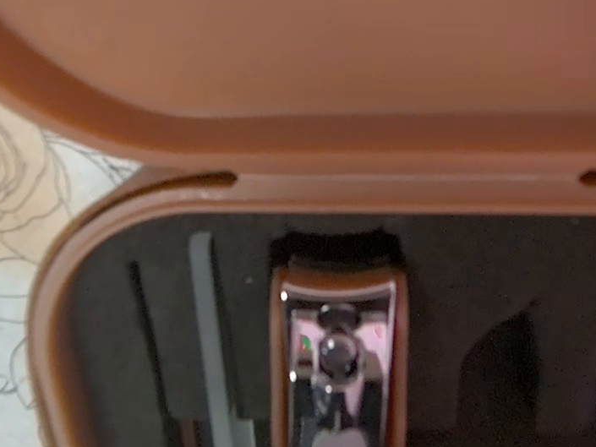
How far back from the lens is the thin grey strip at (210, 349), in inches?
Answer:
3.6 inches from the camera.
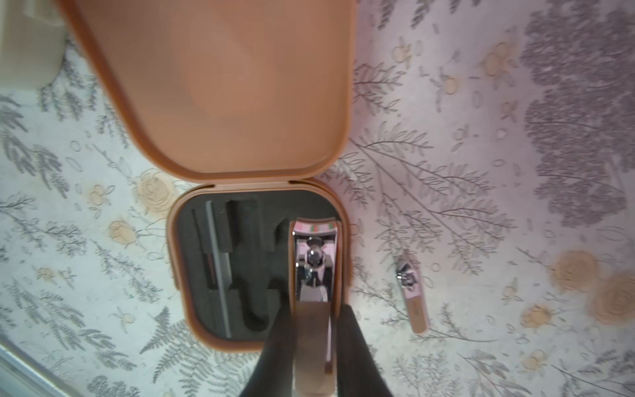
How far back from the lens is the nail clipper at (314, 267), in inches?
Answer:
3.4 inches from the camera.
